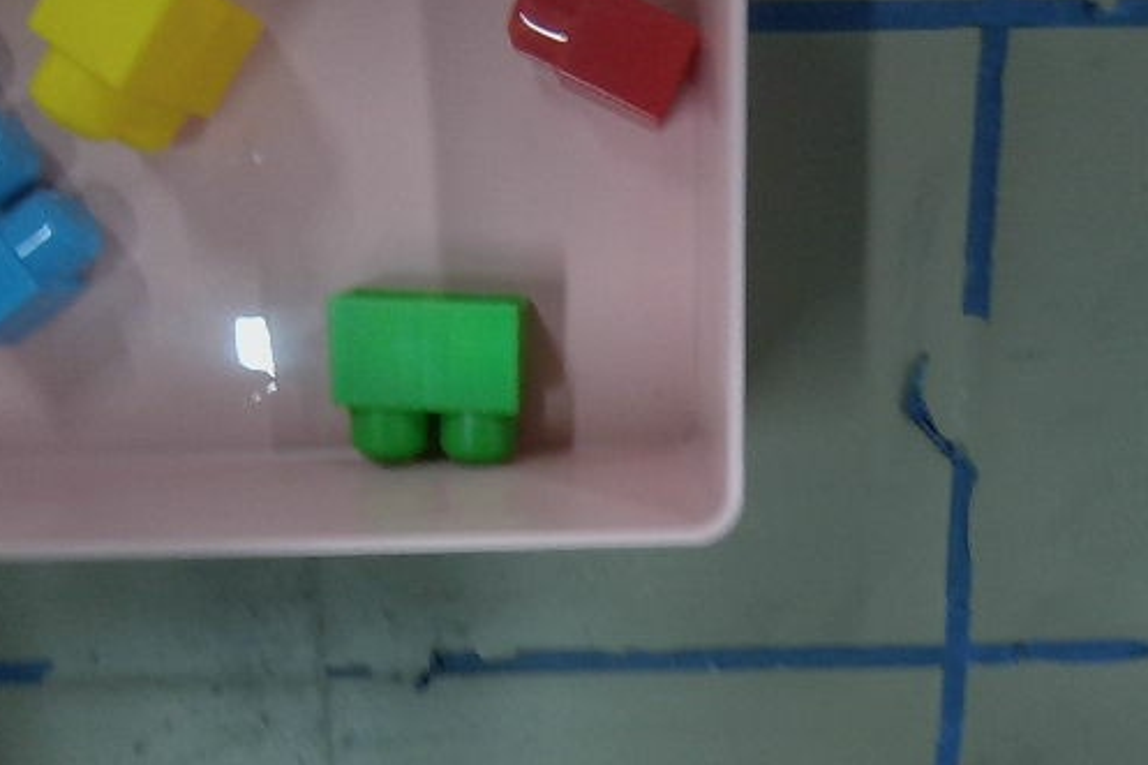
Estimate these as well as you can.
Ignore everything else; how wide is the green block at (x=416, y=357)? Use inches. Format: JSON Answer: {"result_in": 2.5}
